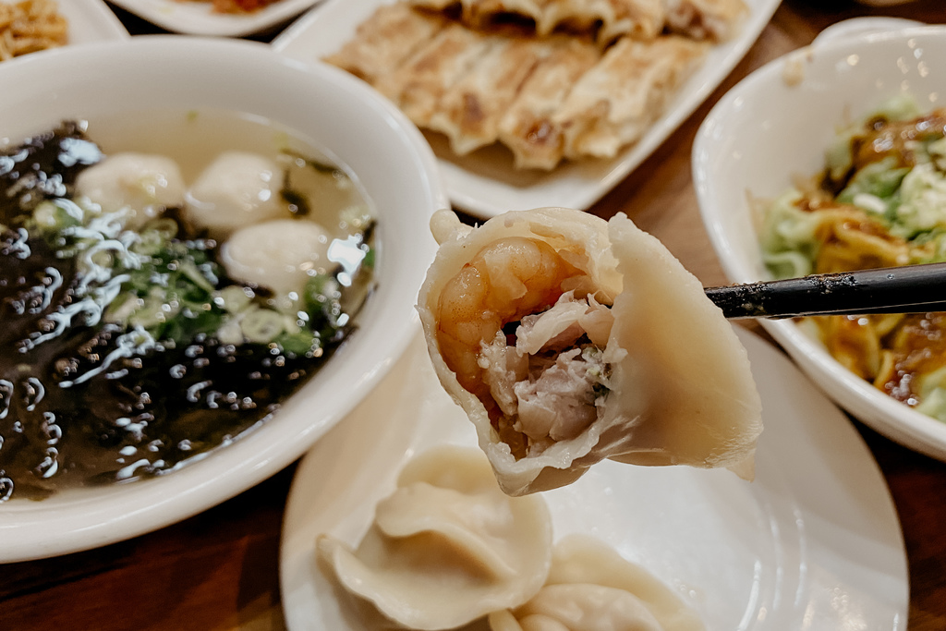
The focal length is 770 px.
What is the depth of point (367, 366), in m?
0.153
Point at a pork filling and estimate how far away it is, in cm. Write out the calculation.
Position in the image: (550, 370)
Endpoints: (523, 444), (589, 295)
Size in the image = √((589 − 523)² + (444 − 295)²) = 163 px
Physical size ≈ 2.4 cm
Distance from the camera = focal length × physical size / size in the image = 770 × 2.4 / 163 = 11.3 cm
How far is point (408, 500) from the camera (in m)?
0.174
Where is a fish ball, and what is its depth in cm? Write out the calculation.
Position in the image: (277, 253)
Endpoints: (221, 260), (327, 248)
Size in the image = √((327 − 221)² + (260 − 248)²) = 107 px
Physical size ≈ 2.9 cm
Distance from the camera = focal length × physical size / size in the image = 770 × 2.9 / 107 = 20.9 cm
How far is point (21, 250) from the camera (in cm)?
20.5
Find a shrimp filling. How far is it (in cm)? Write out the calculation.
Position in the image: (527, 341)
Endpoints: (498, 240), (556, 439)
Size in the image = √((556 − 498)² + (439 − 240)²) = 207 px
Physical size ≈ 3.0 cm
Distance from the camera = focal length × physical size / size in the image = 770 × 3.0 / 207 = 11.2 cm
